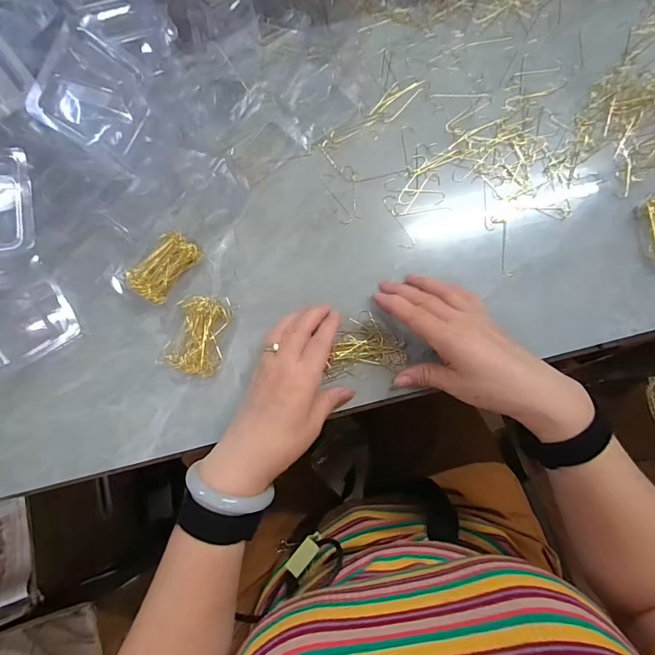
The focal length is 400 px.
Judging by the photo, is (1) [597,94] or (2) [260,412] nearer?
(2) [260,412]

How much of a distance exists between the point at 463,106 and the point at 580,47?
0.557ft

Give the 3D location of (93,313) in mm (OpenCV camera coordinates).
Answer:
(-234, -14, 405)

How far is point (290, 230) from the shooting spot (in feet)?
1.37

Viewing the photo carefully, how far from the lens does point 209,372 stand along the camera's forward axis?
14.90 inches

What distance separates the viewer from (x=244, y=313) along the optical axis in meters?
0.39

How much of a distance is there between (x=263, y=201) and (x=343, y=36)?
235 millimetres

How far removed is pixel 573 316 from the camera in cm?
39.2

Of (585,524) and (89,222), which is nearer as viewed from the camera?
(585,524)

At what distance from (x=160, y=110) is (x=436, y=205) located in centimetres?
31.4

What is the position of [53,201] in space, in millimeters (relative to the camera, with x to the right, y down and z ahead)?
(-271, -125, 404)

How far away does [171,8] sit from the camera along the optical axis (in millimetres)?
416

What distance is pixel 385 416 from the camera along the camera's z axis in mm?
606

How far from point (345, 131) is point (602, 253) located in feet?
0.98

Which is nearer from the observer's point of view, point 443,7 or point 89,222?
point 89,222

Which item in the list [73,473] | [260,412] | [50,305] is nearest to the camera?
[260,412]

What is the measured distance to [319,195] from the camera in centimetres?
42.9

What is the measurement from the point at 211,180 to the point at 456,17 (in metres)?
0.36

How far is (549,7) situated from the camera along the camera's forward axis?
0.50 metres

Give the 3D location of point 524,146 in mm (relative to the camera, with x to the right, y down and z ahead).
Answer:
(216, -197, 442)

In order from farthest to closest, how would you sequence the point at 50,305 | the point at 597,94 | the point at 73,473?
1. the point at 597,94
2. the point at 50,305
3. the point at 73,473

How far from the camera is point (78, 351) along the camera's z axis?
15.69 inches

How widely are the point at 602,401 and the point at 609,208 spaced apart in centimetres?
24.3
